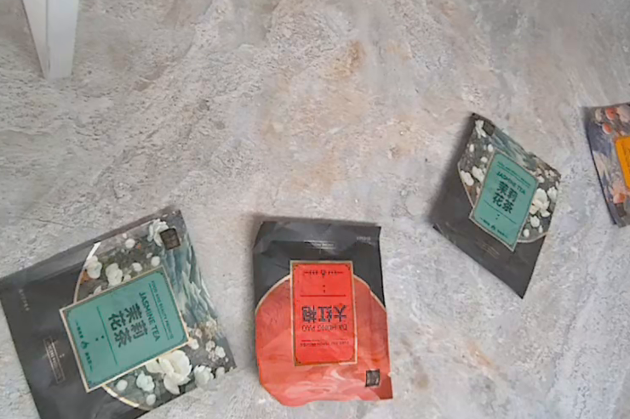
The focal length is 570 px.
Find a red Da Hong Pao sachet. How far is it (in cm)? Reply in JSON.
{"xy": [324, 313], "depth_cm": 29.9}
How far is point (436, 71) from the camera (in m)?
0.365
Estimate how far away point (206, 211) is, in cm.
29.5
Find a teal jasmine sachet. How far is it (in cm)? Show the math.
Pixel: (120, 329)
Edges: (81, 244), (149, 411)
Size in the image = sqrt((149 - 81)^2 + (411 - 244)^2) = 180 px
True size ≈ 7.9 cm
Distance from the camera = focal length * true size / size in the image = 570 * 7.9 / 180 = 25.0 cm
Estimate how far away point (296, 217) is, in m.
0.310
